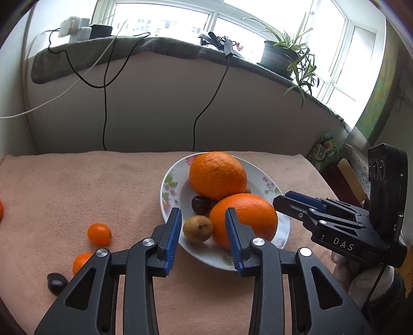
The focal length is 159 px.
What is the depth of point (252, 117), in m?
0.46
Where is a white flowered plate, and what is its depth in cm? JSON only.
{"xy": [281, 231], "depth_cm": 17.9}
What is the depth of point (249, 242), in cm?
8.0
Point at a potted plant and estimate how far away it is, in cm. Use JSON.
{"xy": [281, 55], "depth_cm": 37.2}
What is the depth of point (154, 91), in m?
0.31
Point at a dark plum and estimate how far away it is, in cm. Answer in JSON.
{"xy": [200, 205], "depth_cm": 18.6}
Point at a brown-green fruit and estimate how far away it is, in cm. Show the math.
Position in the image: (197, 229)
Edges: (184, 236), (212, 222)
Span in pixels = sqrt((212 - 184)^2 + (236 - 222)^2) = 31 px
Real span ≈ 2.8 cm
Depth = focal length * real span / span in pixels = 159 * 2.8 / 31 = 14.4 cm
